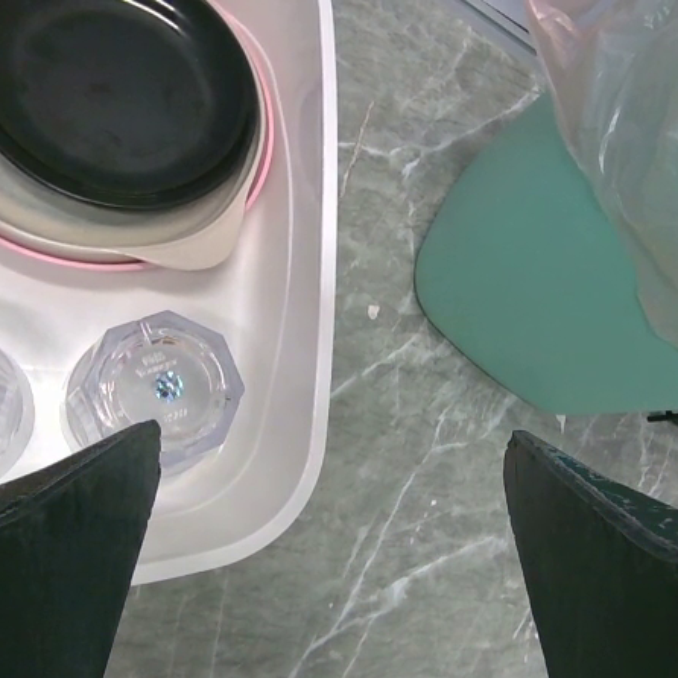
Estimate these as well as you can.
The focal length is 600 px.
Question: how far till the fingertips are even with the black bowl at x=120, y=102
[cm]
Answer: 23.3cm

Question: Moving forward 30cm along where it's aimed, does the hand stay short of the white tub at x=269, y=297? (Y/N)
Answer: N

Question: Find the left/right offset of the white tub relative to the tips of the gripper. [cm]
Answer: 4.5cm left

